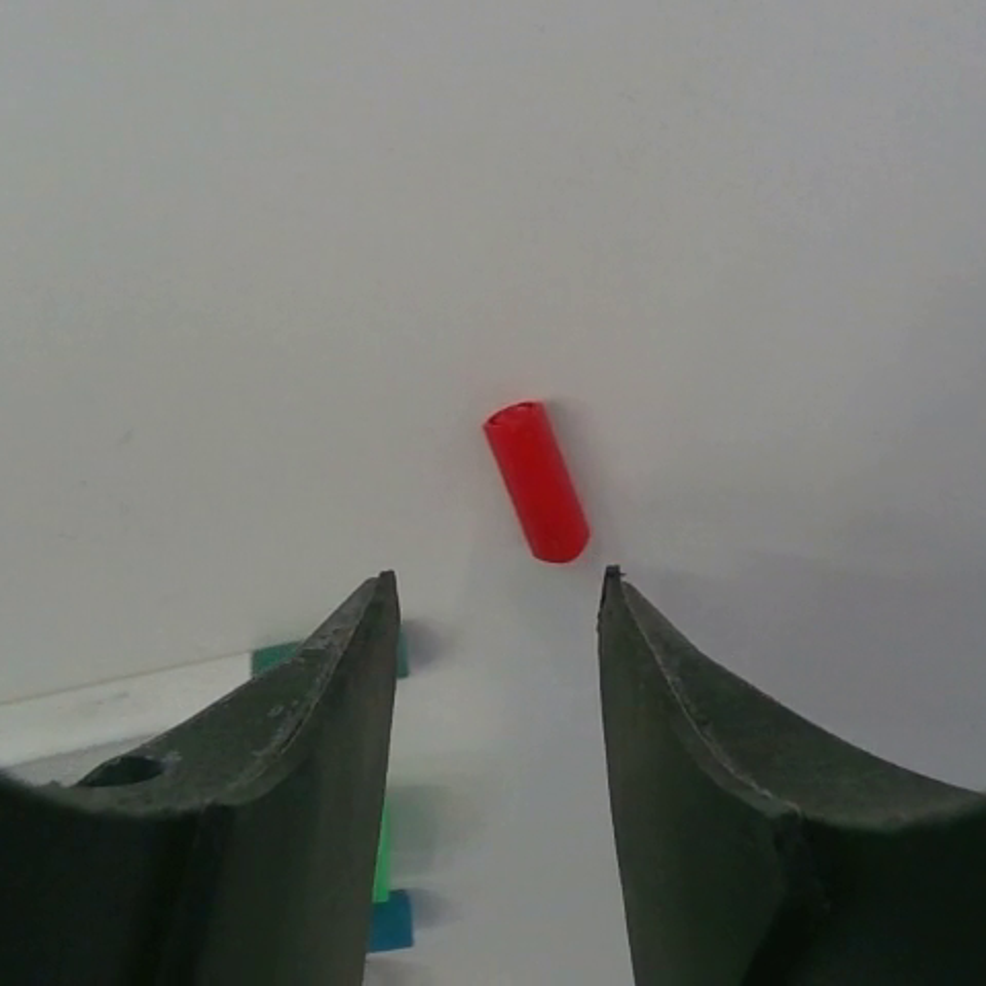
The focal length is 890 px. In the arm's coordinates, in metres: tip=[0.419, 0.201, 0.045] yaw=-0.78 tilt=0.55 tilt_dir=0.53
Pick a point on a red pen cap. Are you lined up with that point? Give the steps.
Red pen cap: pixel (516, 430)
Going straight down, the gripper lands at: (474, 519)
Gap right in the picture ≈ 0.008 m
Gap up in the picture ≈ 0.020 m
Picture right, in the arm's axes = (cos(yaw), sin(yaw)) = (cos(-0.78), sin(-0.78)) = (0.711, -0.703)
Picture up, in the arm's axes = (-sin(yaw), cos(yaw)) = (0.703, 0.711)
Move = gap right * picture right + gap up * picture up = 0.008 * (0.711, -0.703) + 0.020 * (0.703, 0.711) = (0.020, 0.009) m
Target = tip + move = (0.419, 0.201) + (0.020, 0.009) = (0.439, 0.210) m
Distance to move = sqrt(0.020^2 + 0.009^2) = 0.022 m
Lined up (within 0.02 m)? 0.022 >= 0.02, so no
